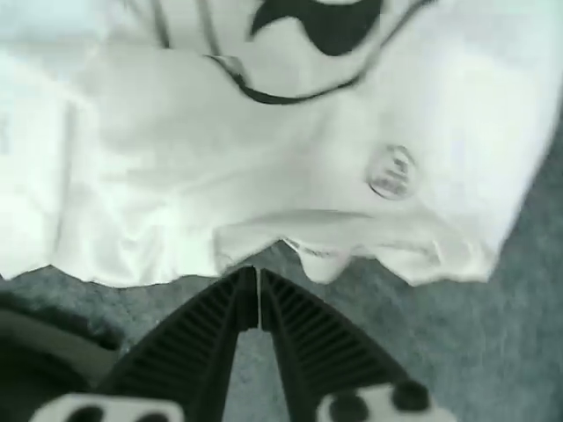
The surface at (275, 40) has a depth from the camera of 16.5 cm.
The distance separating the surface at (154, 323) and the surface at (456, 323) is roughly 15.0 cm.
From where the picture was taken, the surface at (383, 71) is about 16.3 cm away.
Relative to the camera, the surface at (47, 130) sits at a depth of 16.7 cm.
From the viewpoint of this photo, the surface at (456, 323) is 19.4 cm away.
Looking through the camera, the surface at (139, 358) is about 9.0 cm away.
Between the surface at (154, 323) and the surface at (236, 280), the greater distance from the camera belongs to the surface at (154, 323).
